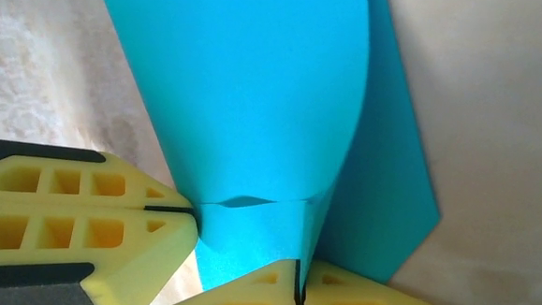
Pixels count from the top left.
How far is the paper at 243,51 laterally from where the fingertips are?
Lining my fingers up with the paper at 243,51 takes a sideways move of 1.4 cm left.
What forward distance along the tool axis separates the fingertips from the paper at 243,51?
The approach depth from the fingertips to the paper at 243,51 is about 2.1 cm.
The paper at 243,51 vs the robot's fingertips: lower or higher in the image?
In the image, the paper at 243,51 appears higher than the robot's fingertips.
